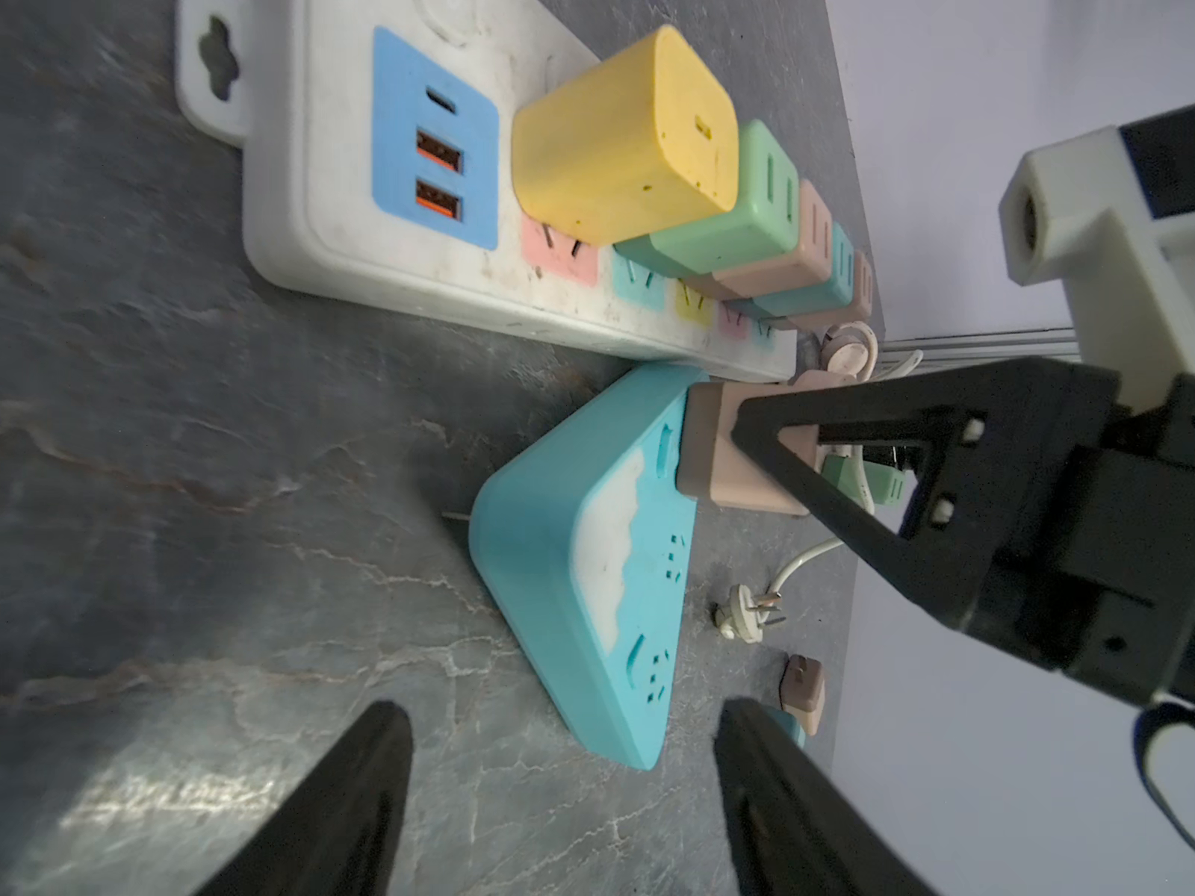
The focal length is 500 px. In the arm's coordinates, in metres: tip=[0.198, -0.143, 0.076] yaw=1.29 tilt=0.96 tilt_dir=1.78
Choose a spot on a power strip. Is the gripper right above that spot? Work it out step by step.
Power strip: pixel (362, 231)
Going straight down, the gripper lands at: (371, 634)
Gap right in the picture ~ -0.016 m
Gap up in the picture ~ 0.089 m
Picture right, in the arm's axes = (cos(yaw), sin(yaw)) = (cos(1.29), sin(1.29)) = (0.277, 0.961)
Picture up, in the arm's axes = (-sin(yaw), cos(yaw)) = (-0.961, 0.277)
Move = gap right * picture right + gap up * picture up = -0.016 * (0.277, 0.961) + 0.089 * (-0.961, 0.277) = (-0.090, 0.009) m
Goal = tip + move = (0.198, -0.143) + (-0.090, 0.009) = (0.108, -0.134) m
Distance to move = sqrt((-0.090)**2 + 0.009**2) = 0.090 m
Lined up (within 0.02 m)? 0.090 >= 0.02, so no
